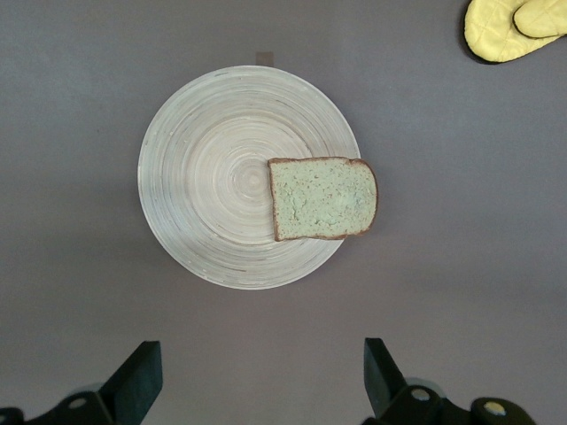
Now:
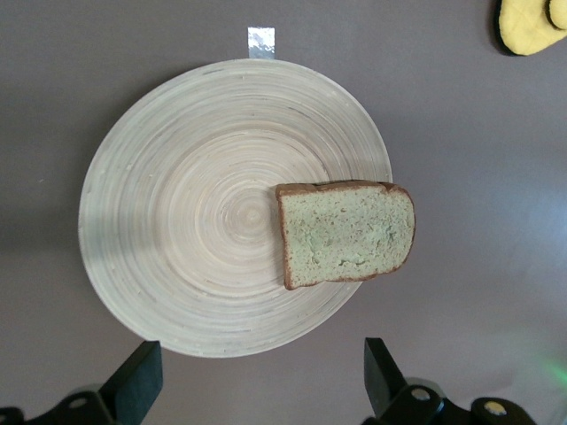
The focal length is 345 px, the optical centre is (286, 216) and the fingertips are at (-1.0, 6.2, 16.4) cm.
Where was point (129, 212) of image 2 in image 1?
[170, 165]
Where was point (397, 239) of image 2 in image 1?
[362, 204]
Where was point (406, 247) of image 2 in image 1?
[371, 212]
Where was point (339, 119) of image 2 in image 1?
[314, 109]
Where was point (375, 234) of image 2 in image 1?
[343, 198]
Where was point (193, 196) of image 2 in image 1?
[212, 160]
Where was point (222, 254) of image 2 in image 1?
[231, 207]
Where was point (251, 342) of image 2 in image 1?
[245, 280]
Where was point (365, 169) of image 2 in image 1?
[339, 148]
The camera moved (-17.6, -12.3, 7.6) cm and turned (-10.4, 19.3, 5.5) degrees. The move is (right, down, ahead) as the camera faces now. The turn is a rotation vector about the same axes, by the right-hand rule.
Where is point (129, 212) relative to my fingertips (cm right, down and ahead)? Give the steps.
Match in image 1: (170, 165)
Lens distortion: small
Corrected for the turn = (170, 165) rotated by (10.4, -19.3, -5.5) degrees = (-2, 101)
Parallax in x = -2 - 129 = -131 px
Pixels from centre = -2 - 286 = -288 px
Depth = (focal length * move right - pixels from centre * move ahead) / parallax = (345 * (-17.6) - (-288) * 7.6) / (-131) = (-6072 - (-2188.8)) / (-131) = -3883.2 / (-131) = 29.6 cm
Right of the camera = (x - centre x) * depth / focal length = (129 - 286) * 29.6 / 345 = -13.5 cm
Down from the camera = (y - centre y) * depth / focal length = (212 - 216) * 29.6 / 345 = -0.3 cm
Offset = (right, down, depth) - fingertips = (-13.5, -0.3, 29.6) - (-1.0, 6.2, 16.4) = (-12.5, -6.5, 13.2) cm
Between the fingers? no
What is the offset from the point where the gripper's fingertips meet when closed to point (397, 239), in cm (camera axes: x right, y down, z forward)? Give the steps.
Match in image 1: (362, 204)
Lens distortion: small
Corrected for the turn = (362, 204) rotated by (10.4, -19.3, -5.5) degrees = (240, 139)
Parallax in x = 240 - 397 = -157 px
Pixels from centre = 240 - 286 = -46 px
Depth = (focal length * move right - pixels from centre * move ahead) / parallax = (345 * (-17.6) - (-46) * 7.6) / (-157) = (-6072 - (-349.6)) / (-157) = -5722.4 / (-157) = 36.4 cm
Right of the camera = (x - centre x) * depth / focal length = (397 - 286) * 36.4 / 345 = 11.7 cm
Down from the camera = (y - centre y) * depth / focal length = (239 - 216) * 36.4 / 345 = 2.4 cm
Offset = (right, down, depth) - fingertips = (11.7, 2.4, 36.4) - (-1.0, 6.2, 16.4) = (12.7, -3.8, 20.0) cm
Between the fingers? no
